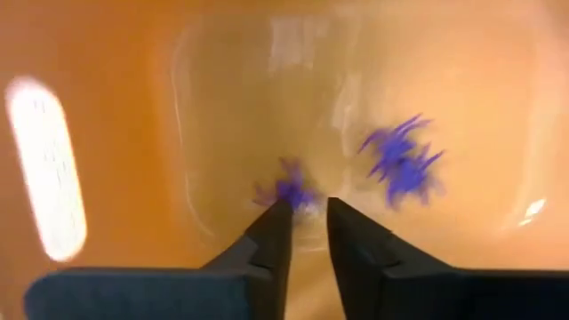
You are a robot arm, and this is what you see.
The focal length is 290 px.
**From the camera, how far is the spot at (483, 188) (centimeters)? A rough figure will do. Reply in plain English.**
From the lens, the spot at (483, 188) is about 13 centimeters away.

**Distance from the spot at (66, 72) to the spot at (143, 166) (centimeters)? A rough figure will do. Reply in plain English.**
distance from the spot at (143, 166) to the spot at (66, 72) is roughly 5 centimeters

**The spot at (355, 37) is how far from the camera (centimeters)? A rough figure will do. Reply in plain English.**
The picture puts the spot at (355, 37) at a depth of 12 centimeters.

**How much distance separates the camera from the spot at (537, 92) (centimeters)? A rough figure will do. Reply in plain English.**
Judging by eye, the spot at (537, 92) is 12 centimeters from the camera.

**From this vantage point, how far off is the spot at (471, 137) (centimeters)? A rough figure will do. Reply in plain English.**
Relative to the camera, the spot at (471, 137) sits at a depth of 13 centimeters.

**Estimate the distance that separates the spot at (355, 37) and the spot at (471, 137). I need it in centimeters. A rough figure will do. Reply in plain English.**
A straight line from the spot at (355, 37) to the spot at (471, 137) would be 7 centimeters long.

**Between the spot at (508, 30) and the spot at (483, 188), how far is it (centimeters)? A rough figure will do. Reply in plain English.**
The direct distance between the spot at (483, 188) and the spot at (508, 30) works out to 7 centimeters.

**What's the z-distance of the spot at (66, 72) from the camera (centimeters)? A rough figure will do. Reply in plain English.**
The picture puts the spot at (66, 72) at a depth of 12 centimeters.

